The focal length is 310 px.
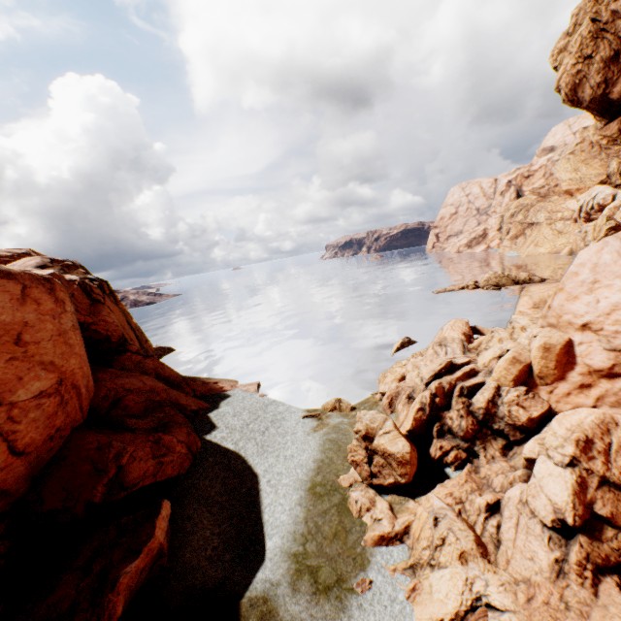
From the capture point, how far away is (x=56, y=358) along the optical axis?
642 inches

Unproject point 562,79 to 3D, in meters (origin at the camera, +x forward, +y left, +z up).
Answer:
(34.62, -28.08, 25.81)

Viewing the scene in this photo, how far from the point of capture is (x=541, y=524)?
8.81 metres

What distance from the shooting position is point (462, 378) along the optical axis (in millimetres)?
15914

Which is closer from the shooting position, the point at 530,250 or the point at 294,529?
the point at 294,529

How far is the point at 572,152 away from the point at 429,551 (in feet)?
340

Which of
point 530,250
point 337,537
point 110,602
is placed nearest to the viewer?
point 110,602

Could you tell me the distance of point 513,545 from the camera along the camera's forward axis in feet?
31.3

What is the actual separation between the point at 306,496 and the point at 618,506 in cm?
1106

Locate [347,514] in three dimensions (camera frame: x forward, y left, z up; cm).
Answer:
(1341, -161, -882)

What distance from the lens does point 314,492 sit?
1470cm

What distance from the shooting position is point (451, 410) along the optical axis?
50.6 ft

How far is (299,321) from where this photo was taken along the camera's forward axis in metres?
54.5

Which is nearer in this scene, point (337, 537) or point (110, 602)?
point (110, 602)

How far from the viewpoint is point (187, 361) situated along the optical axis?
142ft

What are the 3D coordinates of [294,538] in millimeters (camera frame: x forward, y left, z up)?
(12531, 646, -9183)

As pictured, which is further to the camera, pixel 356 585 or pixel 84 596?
pixel 356 585

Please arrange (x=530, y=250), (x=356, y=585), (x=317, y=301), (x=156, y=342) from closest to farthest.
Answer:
(x=356, y=585) < (x=156, y=342) < (x=317, y=301) < (x=530, y=250)

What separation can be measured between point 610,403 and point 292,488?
1385 centimetres

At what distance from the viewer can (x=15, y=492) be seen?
13.4m

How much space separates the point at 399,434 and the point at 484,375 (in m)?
5.42

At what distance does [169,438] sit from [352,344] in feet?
80.2

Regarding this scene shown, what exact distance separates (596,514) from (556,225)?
9324 centimetres
